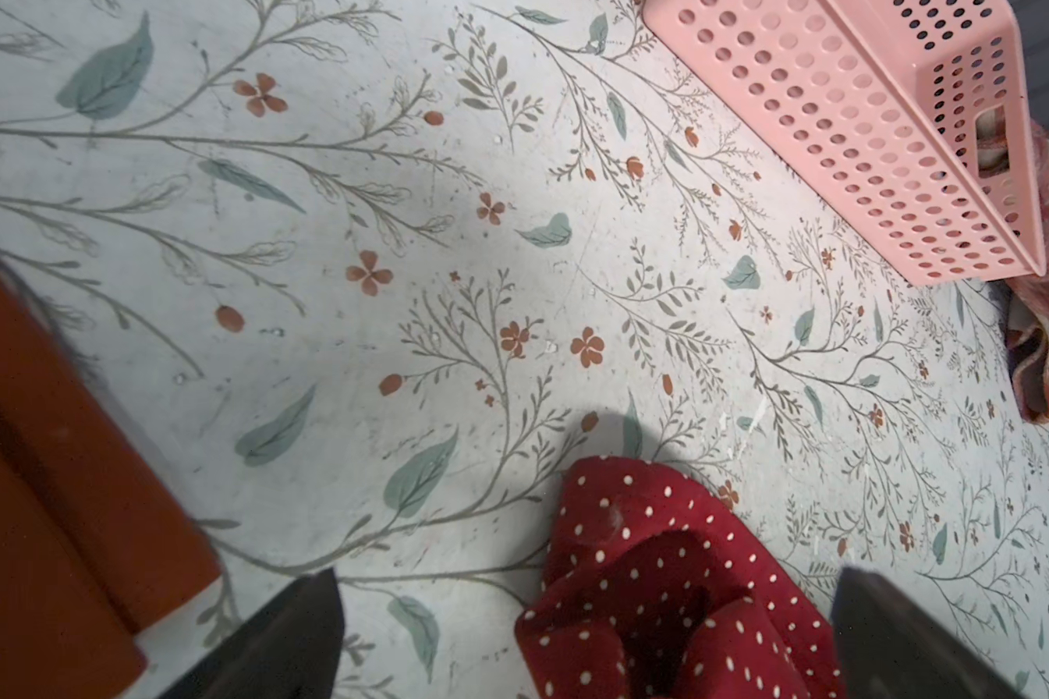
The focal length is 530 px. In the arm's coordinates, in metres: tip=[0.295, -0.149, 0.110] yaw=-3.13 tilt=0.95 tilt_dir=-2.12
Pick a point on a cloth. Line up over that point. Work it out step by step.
Cloth: pixel (641, 633)
Spot straight below the gripper: (404, 546)
Error right in the picture ≈ 0.080 m
Error up in the picture ≈ -0.031 m
Picture right, in the arm's axes = (cos(yaw), sin(yaw)) = (cos(-3.13), sin(-3.13)) = (-1.000, -0.012)
Picture up, in the arm's axes = (-sin(yaw), cos(yaw)) = (0.012, -1.000)
Move = error right × picture right + error up × picture up = 0.080 × (-1.000, -0.012) + (-0.031) × (0.012, -1.000) = (-0.080, 0.030) m
Goal = tip + move = (0.295, -0.149) + (-0.080, 0.030) = (0.215, -0.119) m
Distance to move = √((-0.080)² + 0.030²) = 0.085 m
Lined up to begin with (within 0.02 m)? 0.085 ≥ 0.02, so no
